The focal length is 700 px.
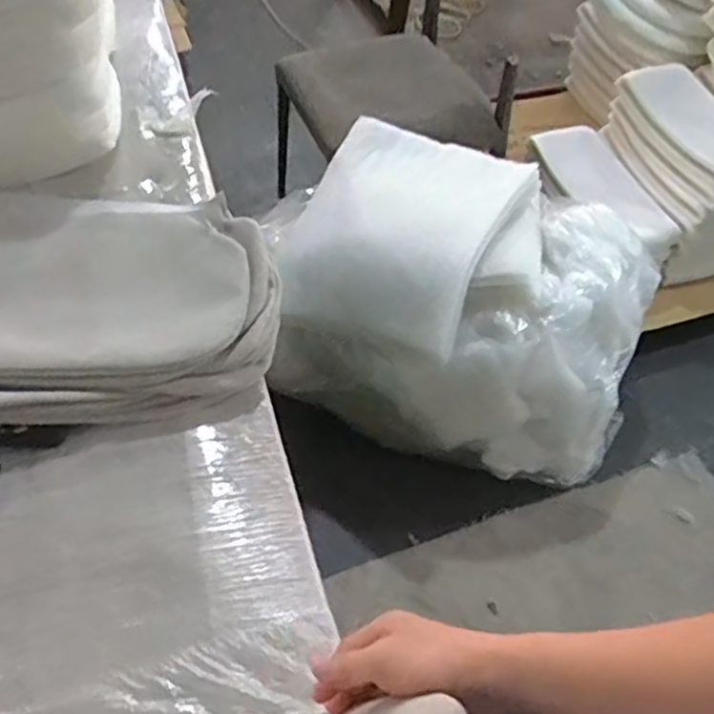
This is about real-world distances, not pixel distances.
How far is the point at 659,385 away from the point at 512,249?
581 mm

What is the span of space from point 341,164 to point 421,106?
30.1 cm

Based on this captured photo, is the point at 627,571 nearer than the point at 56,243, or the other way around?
the point at 56,243

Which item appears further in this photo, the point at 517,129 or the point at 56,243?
the point at 517,129

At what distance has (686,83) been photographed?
177.1cm

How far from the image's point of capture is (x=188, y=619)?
63.8 centimetres

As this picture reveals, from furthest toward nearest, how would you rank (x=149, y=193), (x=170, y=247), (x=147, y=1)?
1. (x=147, y=1)
2. (x=149, y=193)
3. (x=170, y=247)

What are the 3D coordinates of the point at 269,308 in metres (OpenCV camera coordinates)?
(-0.101, -0.056, 0.817)

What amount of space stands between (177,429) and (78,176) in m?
0.467

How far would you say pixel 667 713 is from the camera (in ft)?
1.379

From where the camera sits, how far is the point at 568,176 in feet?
6.232

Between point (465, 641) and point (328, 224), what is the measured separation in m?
1.016

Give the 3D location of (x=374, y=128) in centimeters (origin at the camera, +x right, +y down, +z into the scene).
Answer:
(3.9, -49.9, 153.7)

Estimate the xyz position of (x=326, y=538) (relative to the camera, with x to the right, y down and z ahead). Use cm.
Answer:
(-6.6, 39.6, 153.3)

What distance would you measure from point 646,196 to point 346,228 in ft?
2.846

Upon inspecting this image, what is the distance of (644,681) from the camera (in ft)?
1.399

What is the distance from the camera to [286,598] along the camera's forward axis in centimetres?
66.8

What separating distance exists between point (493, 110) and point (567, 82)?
0.820 metres

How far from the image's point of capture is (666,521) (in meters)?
1.555

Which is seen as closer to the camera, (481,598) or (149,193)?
(149,193)

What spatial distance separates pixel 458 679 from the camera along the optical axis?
1.535 feet

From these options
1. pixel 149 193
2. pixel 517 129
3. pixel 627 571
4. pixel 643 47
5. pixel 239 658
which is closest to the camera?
pixel 239 658

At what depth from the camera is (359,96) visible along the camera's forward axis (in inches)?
65.72
